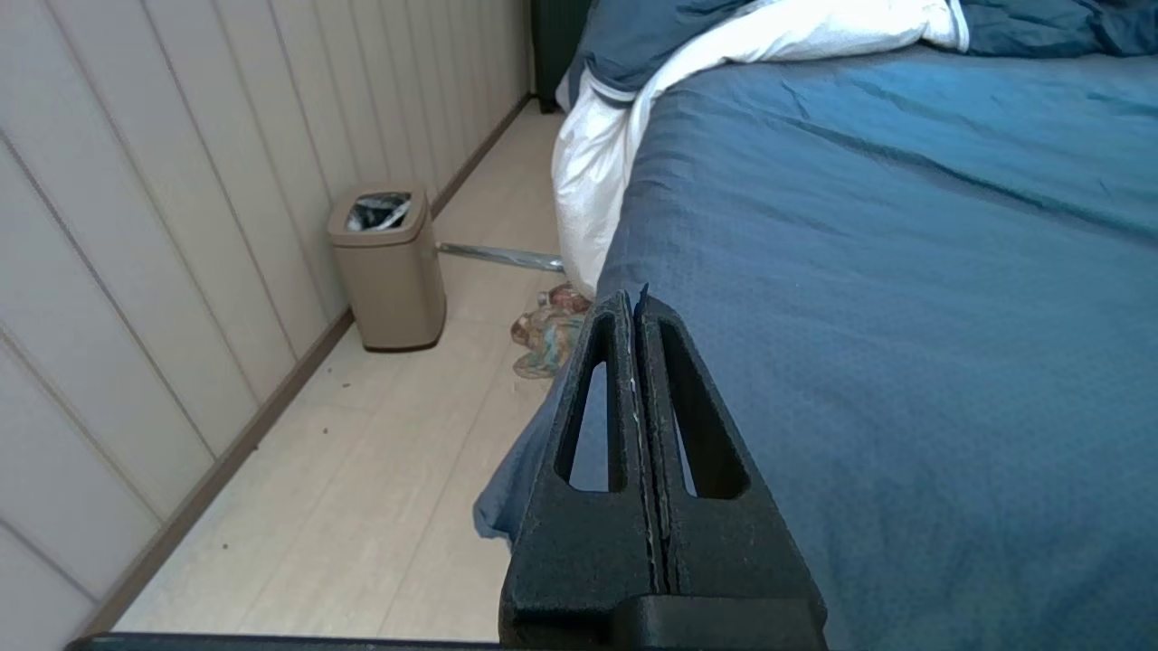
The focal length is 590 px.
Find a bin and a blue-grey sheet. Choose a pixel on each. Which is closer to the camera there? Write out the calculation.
Bin: pixel (387, 259), depth ~ 96.5 cm
Blue-grey sheet: pixel (890, 220), depth ~ 48.7 cm
Compare the depths: 48.7 < 96.5
Answer: blue-grey sheet
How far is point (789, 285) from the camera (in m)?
0.42
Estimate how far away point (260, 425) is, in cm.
90.9
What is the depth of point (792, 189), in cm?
52.7
